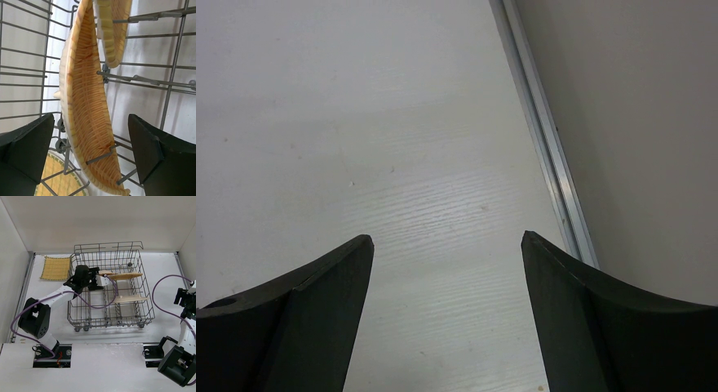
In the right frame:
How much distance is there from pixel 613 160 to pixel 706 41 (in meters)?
0.121

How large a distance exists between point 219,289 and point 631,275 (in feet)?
1.185

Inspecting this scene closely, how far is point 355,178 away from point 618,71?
252mm

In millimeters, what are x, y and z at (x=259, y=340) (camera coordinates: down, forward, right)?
(29, 65, -40)

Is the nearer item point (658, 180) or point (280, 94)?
point (658, 180)

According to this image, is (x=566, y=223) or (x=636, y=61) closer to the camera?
(x=636, y=61)

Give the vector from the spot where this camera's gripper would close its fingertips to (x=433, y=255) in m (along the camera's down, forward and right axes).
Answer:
(0.031, 0.132, -0.017)

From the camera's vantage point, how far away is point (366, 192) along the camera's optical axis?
0.291 meters

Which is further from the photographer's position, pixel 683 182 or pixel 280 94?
pixel 280 94

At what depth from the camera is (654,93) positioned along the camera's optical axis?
248mm

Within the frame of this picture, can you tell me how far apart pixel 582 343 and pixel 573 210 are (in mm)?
261

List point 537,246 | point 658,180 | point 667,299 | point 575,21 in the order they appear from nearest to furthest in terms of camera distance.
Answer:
point 667,299 < point 537,246 < point 658,180 < point 575,21

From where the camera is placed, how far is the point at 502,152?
313 millimetres

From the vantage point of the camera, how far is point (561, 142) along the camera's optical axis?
0.357m

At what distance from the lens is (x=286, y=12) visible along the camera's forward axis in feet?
1.091

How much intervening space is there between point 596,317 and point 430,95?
28.9 centimetres

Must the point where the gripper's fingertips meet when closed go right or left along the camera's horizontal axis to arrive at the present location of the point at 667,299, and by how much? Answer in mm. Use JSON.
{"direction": "right", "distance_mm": 52}

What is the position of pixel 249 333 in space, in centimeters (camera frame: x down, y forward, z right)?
(2.6, 6.2, -4.1)

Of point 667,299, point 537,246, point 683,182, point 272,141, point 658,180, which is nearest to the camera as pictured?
point 667,299

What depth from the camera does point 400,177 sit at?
0.975 feet

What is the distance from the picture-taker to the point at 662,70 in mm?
235

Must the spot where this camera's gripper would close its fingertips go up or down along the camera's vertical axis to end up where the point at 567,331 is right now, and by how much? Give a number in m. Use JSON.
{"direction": "down", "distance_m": 0.018}

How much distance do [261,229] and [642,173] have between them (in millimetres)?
330

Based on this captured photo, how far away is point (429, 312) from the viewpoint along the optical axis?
269mm

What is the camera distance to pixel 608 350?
0.213ft

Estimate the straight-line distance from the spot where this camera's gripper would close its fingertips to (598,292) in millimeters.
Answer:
82

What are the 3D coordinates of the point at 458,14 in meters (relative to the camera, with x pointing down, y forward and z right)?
(-0.202, 0.351, 0.001)
